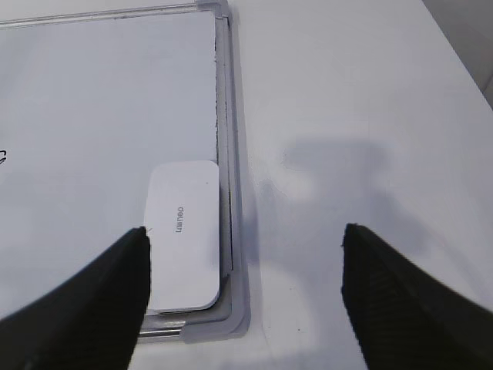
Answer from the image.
* **remaining gripper advance to the eraser near 183,232:** 15 cm
* **the eraser near 183,232 sideways distance from gripper:** Left 5 cm
